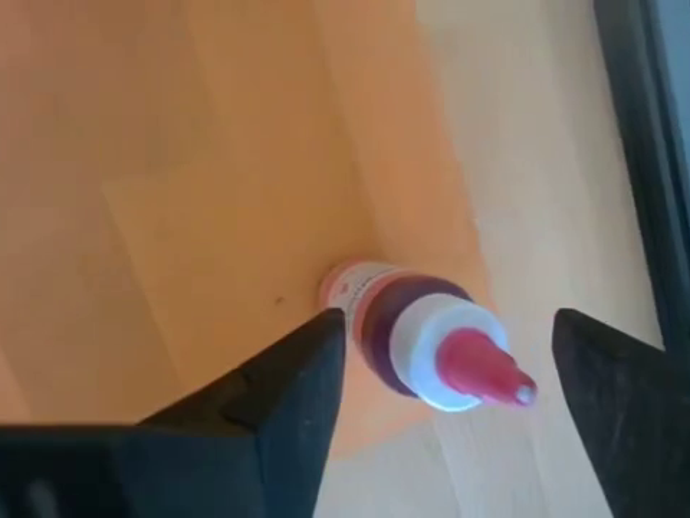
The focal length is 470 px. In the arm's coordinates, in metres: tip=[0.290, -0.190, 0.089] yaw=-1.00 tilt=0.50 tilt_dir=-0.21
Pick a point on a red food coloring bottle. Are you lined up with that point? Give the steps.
Red food coloring bottle: at (420, 343)
Where the gripper would land: (431, 334)
Offset right in the image ≈ -0.002 m
Offset up in the image ≈ -0.002 m
Image right, in the arm's axes = (cos(yaw), sin(yaw)) = (cos(-1.00), sin(-1.00)) = (0.540, -0.841)
Image up, in the arm's axes = (-sin(yaw), cos(yaw)) = (0.841, 0.540)
Move = offset right * image right + offset up * image up = -0.002 * (0.540, -0.841) + (-0.002) * (0.841, 0.540) = (-0.003, 0.001) m
New position = tip + move = (0.290, -0.190) + (-0.003, 0.001) = (0.287, -0.189) m
Length of the move = sqrt((-0.003)^2 + 0.001^2) = 0.003 m
Lined up (within 0.02 m)? 0.003 < 0.02, so yes
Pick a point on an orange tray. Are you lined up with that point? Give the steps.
Orange tray: at (111, 144)
Where the gripper would land: (431, 334)
Offset right in the image ≈ -0.086 m
Offset up in the image ≈ 0.059 m
Image right, in the arm's axes = (cos(yaw), sin(yaw)) = (cos(-1.00), sin(-1.00)) = (0.540, -0.841)
Image up, in the arm's axes = (-sin(yaw), cos(yaw)) = (0.841, 0.540)
Move = offset right * image right + offset up * image up = -0.086 * (0.540, -0.841) + 0.059 * (0.841, 0.540) = (0.003, 0.104) m
New position = tip + move = (0.290, -0.190) + (0.003, 0.104) = (0.293, -0.086) m
Length of the move = sqrt(0.003^2 + 0.104^2) = 0.104 m
Lined up (within 0.02 m)? 0.104 >= 0.02, so no
